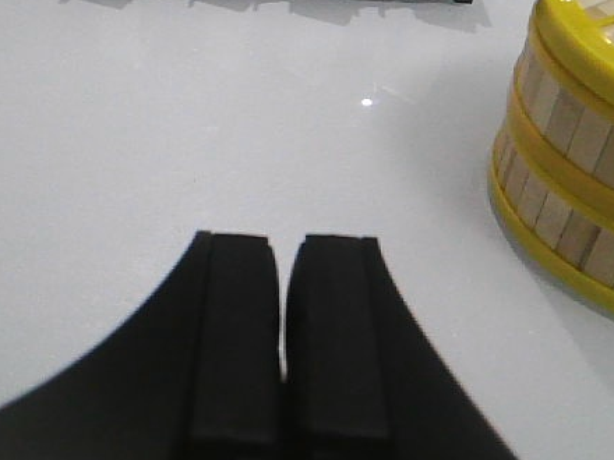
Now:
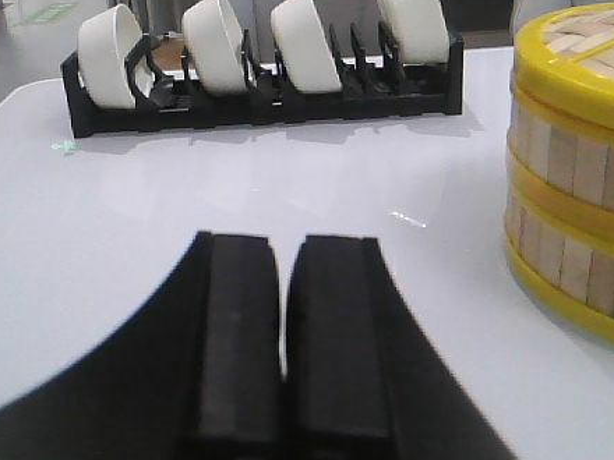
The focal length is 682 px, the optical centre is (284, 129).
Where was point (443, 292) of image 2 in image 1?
[422, 213]
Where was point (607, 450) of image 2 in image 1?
[544, 395]
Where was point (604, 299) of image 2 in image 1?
[573, 252]
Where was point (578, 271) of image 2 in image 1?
[554, 222]
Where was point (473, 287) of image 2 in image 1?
[452, 212]
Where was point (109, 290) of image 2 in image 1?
[103, 172]
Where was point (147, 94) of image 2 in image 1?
out of view
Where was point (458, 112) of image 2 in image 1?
[469, 0]
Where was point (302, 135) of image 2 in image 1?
[305, 9]
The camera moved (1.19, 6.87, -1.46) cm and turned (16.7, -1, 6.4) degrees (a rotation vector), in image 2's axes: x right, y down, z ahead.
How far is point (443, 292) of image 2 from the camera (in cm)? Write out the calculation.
Match in image 1: (422, 213)
Lens distortion: small
Corrected for the turn = (422, 213) rotated by (-16.7, 1, -6.4) degrees = (467, 410)
Parallax in y = 410 - 292 = 118 px
Pixels from centre = 410 - 129 = 281 px
Depth = (focal length * move down - pixels from centre * move ahead) / parallax = (682 * 6.87 - 281 * (-1.46)) / 118 = (4685.34 - (-410.26)) / 118 = 5095.6 / 118 = 43.2 cm
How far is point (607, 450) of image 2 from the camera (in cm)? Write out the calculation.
Match in image 1: (544, 395)
Lens distortion: small
Corrected for the turn = (544, 395) rotated by (-16.7, 1, -6.4) degrees = (650, 625)
Parallax in y = 625 - 450 = 175 px
Pixels from centre = 625 - 129 = 496 px
Depth = (focal length * move down - pixels from centre * move ahead) / parallax = (682 * 6.87 - 496 * (-1.46)) / 175 = (4685.34 - (-724.16)) / 175 = 5409.5 / 175 = 30.9 cm
